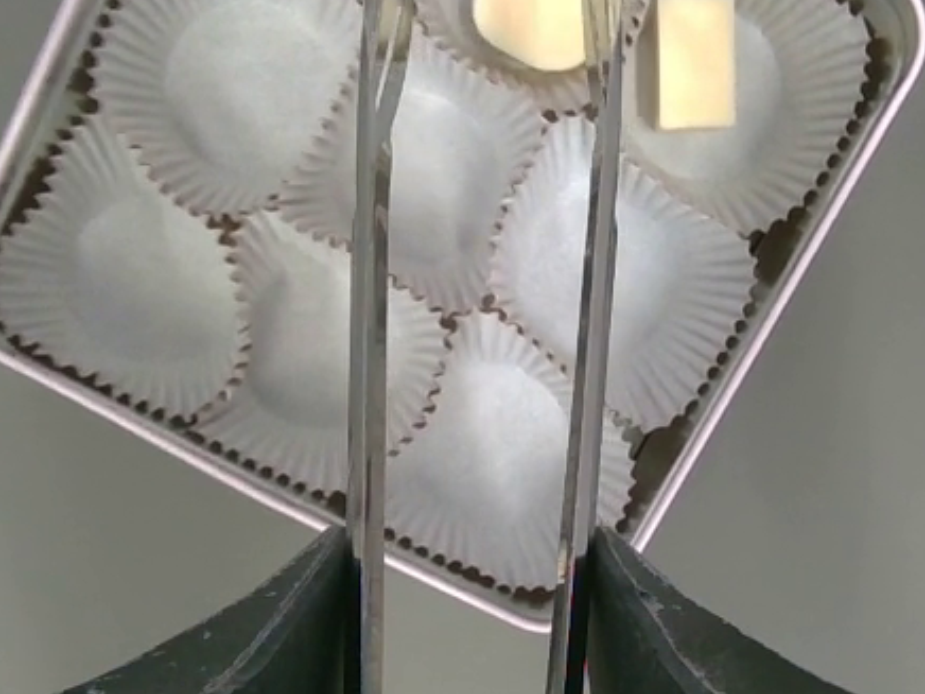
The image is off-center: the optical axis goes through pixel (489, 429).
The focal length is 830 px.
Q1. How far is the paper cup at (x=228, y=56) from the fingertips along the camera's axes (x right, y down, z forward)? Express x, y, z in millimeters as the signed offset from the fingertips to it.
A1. [-65, -119, 69]

